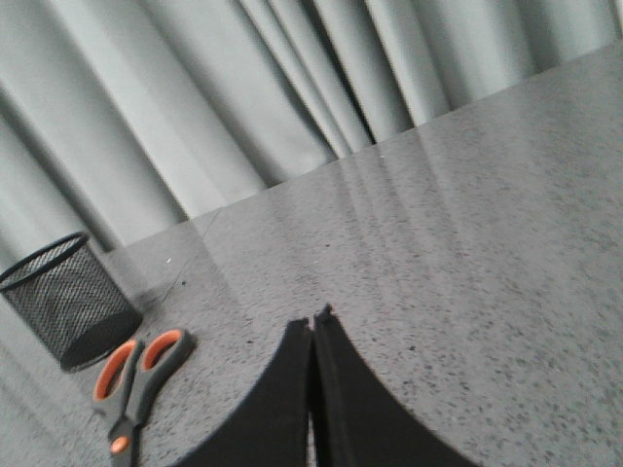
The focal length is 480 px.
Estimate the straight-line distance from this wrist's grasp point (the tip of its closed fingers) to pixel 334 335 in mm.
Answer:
19

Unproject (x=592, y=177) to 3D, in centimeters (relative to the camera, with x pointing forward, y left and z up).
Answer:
(33.7, -19.4, 3.2)

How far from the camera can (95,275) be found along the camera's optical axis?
0.430 metres

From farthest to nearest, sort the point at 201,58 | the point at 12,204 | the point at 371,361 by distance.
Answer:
the point at 12,204 → the point at 201,58 → the point at 371,361

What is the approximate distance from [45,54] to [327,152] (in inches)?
15.88

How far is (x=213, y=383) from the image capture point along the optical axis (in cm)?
31.7

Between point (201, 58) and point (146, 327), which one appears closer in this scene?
point (146, 327)

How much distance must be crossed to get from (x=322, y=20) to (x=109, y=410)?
0.516m

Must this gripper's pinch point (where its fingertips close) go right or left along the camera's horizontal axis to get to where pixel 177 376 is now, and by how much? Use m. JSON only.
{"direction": "left", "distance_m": 0.100}

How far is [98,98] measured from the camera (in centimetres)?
67.9

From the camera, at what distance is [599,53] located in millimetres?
569

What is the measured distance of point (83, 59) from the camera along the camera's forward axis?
655 mm

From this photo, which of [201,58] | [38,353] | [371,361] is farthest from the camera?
[201,58]

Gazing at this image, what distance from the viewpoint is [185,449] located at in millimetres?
274

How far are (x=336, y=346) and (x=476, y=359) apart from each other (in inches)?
6.56

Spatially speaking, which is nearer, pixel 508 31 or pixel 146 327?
pixel 146 327

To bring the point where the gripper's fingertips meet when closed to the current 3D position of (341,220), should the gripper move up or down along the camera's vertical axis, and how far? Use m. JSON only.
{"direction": "up", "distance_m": 0.035}

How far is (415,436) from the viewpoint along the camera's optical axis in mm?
66

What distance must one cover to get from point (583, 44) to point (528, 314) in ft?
1.642

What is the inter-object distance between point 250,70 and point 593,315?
54.5 centimetres

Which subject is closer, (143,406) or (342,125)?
(143,406)

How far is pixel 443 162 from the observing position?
0.486 meters

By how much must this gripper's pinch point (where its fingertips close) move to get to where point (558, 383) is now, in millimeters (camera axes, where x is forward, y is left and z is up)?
(88, -103, -37)

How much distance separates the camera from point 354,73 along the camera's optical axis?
0.644 metres

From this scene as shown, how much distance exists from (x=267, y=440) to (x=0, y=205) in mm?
840

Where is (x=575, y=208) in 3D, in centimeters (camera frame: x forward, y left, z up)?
(31.4, -17.0, 1.0)

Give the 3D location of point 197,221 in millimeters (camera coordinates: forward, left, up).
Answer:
(692, 171, 3)
